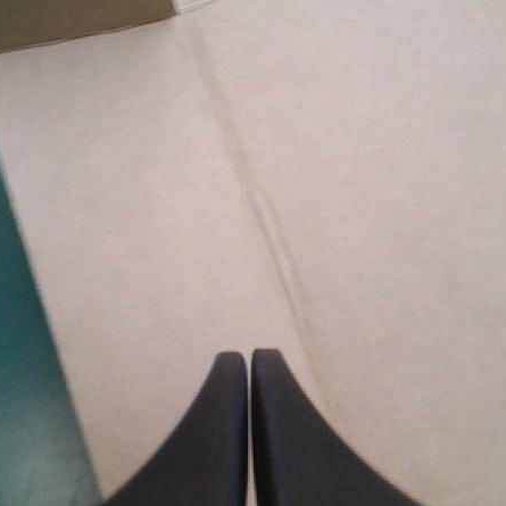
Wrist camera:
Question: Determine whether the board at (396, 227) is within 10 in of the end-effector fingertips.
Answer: yes

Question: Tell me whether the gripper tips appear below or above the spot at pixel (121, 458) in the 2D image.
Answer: above

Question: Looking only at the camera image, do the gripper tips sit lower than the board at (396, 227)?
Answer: yes

